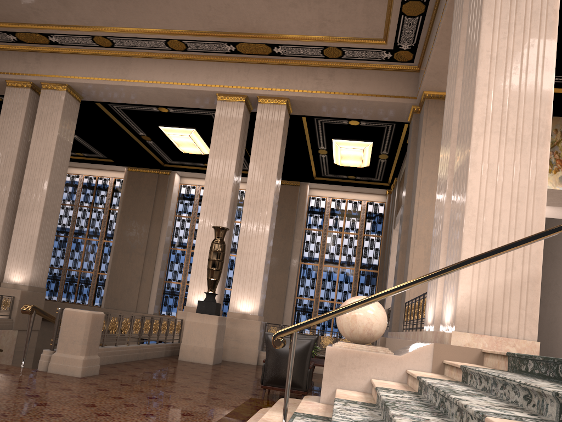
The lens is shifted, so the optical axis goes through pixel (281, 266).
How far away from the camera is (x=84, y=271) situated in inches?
774

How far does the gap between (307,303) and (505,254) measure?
14.1 metres

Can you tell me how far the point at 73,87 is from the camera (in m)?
12.6

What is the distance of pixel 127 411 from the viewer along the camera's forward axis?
172 inches

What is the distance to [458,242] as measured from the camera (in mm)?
4596

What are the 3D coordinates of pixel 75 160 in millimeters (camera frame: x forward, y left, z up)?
(19511, 8293, 4266)

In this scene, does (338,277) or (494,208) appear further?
(338,277)

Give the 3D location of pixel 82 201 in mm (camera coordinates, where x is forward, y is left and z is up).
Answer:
(20106, 8272, 2685)

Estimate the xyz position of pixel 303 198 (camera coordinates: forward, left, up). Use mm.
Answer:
(18317, -842, 2571)

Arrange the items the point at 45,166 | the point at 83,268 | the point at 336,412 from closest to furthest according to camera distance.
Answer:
the point at 336,412 → the point at 45,166 → the point at 83,268

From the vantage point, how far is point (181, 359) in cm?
953

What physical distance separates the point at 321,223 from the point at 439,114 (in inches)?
338

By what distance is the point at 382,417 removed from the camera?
10.1ft

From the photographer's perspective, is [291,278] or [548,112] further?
[291,278]

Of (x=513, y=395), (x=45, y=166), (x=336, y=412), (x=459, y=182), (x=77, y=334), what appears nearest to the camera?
(x=513, y=395)

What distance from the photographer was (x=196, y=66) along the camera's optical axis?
11.9 meters

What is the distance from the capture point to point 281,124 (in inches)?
458

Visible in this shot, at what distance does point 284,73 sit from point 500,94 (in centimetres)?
794

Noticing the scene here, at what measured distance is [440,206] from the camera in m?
5.84

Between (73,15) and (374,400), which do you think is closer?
(374,400)

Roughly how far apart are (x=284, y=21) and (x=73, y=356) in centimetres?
811

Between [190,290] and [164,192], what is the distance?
8760mm

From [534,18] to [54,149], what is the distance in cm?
1128
